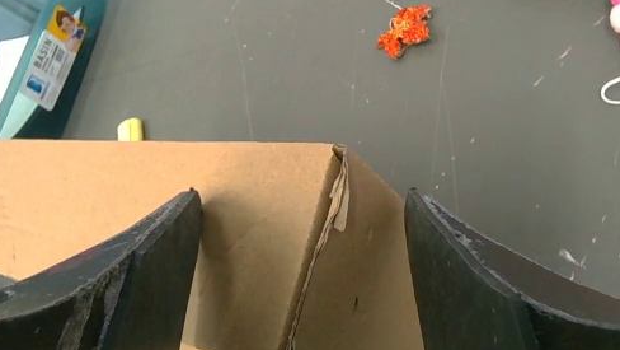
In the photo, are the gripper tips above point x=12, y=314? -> yes
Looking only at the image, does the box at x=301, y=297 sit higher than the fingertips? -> no
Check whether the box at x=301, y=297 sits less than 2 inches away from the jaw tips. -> yes
